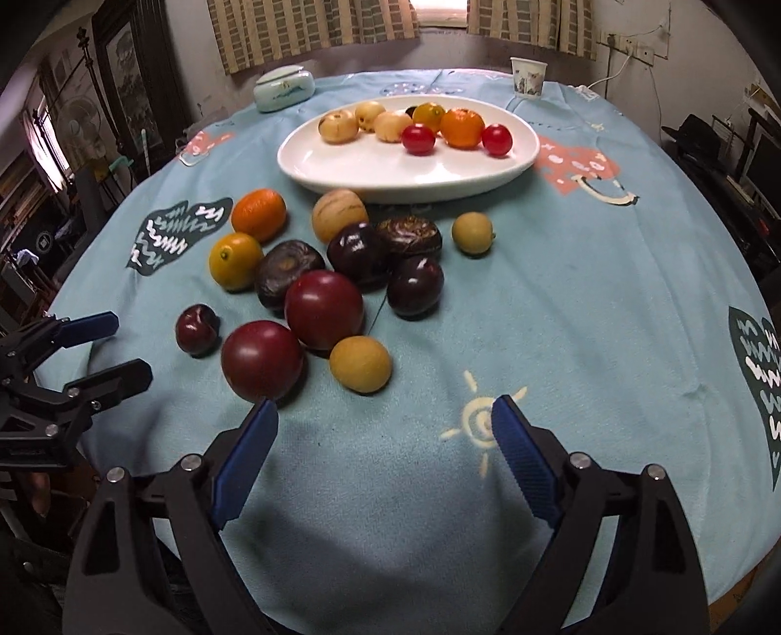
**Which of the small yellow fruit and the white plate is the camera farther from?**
The white plate.

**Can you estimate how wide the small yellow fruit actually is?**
~29mm.

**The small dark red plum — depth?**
~154mm.

